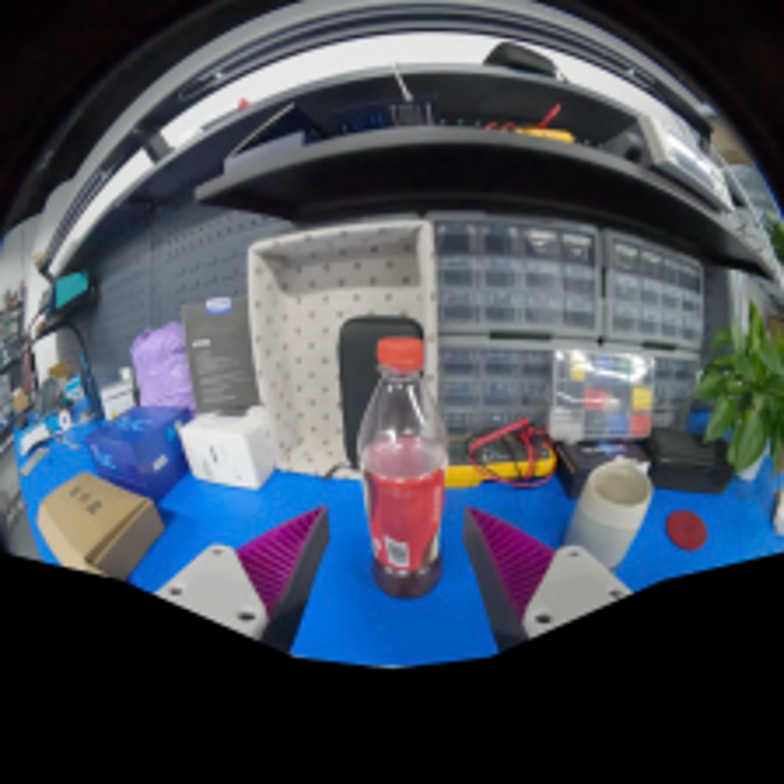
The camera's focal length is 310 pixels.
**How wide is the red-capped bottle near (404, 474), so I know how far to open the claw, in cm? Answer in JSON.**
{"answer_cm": 6}

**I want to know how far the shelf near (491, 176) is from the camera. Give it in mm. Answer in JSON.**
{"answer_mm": 348}

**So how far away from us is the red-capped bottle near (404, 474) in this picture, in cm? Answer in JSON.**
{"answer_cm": 20}

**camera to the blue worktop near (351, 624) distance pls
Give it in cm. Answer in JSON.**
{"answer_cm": 23}

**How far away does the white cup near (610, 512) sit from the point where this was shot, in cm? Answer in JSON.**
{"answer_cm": 21}

